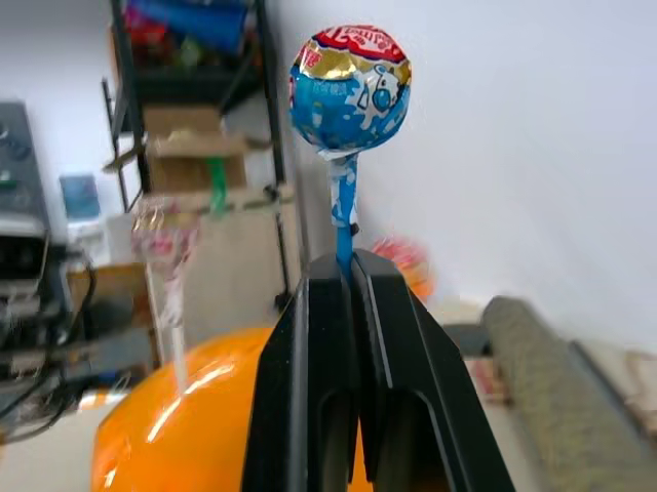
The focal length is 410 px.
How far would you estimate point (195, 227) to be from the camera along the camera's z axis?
7.49 inches

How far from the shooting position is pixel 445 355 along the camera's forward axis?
0.064 m

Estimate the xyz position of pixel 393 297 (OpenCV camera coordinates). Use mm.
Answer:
(13, 9, 72)

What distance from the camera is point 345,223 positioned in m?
0.094

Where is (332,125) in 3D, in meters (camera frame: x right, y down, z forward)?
(0.002, -0.028, 0.093)

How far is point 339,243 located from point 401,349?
0.121ft

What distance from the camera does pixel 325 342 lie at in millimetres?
62

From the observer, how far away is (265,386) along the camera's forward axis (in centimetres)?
6.1

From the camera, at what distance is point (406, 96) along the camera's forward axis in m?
0.096

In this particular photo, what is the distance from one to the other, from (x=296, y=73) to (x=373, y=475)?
0.086m

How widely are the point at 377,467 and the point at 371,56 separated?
0.084 metres

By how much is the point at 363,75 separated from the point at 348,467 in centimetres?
7.8

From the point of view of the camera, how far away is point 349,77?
90 millimetres

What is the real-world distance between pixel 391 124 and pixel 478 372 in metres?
0.578

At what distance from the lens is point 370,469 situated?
2.62 inches

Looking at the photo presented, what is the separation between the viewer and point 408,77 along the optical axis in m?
0.096

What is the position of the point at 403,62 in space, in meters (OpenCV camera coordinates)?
(0.020, -0.044, 0.096)
